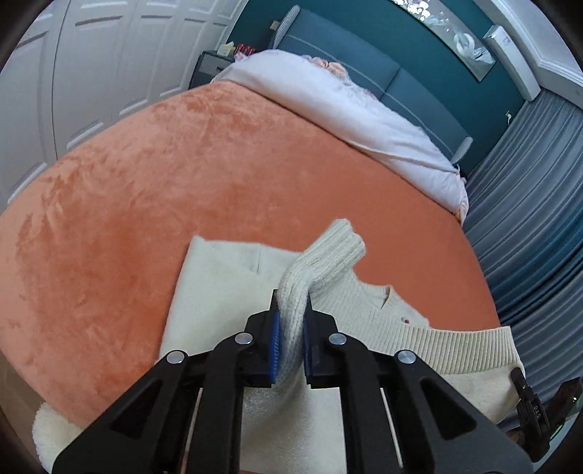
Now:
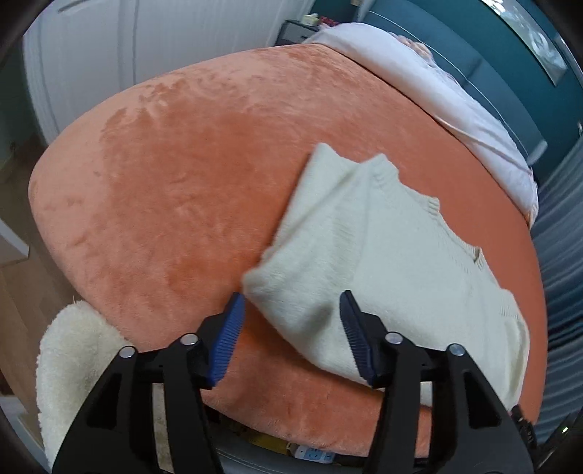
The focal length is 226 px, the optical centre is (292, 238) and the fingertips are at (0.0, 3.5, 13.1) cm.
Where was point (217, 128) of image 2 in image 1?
[105, 235]
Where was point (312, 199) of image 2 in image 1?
[186, 303]
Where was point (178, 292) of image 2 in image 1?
[106, 398]
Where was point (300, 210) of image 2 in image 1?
[178, 316]
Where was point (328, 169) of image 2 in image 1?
[200, 267]
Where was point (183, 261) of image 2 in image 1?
[101, 375]
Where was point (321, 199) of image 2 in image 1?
[195, 301]
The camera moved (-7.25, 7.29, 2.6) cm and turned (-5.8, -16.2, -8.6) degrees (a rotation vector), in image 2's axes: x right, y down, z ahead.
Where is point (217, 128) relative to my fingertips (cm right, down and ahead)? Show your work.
Same point in image 1: (105, 235)
Lens distortion: too large to triangulate
Estimated depth ≈ 23.5 cm
Right of the camera ≈ -8.9 cm
Down from the camera ≈ -13.0 cm
Offset = (right, down, depth) - fingertips = (-8.9, -13.0, 23.5) - (0.0, 3.5, 13.1) = (-8.9, -16.5, 10.4) cm
Would closing now pinch that exact spot? no
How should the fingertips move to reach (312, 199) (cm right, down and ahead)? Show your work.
Same point in image 1: (186, 303)
Lens distortion: too large to triangulate
Estimated depth ≈ 19.6 cm
Right of the camera = (x - centre x) * depth / focal length = (312 - 292) * 19.6 / 226 = 1.7 cm
Down from the camera = (y - centre y) * depth / focal length = (199 - 238) * 19.6 / 226 = -3.4 cm
Offset = (right, down, depth) - fingertips = (1.7, -3.4, 19.6) - (0.0, 3.5, 13.1) = (1.7, -6.9, 6.5) cm
Would closing now pinch that exact spot? no
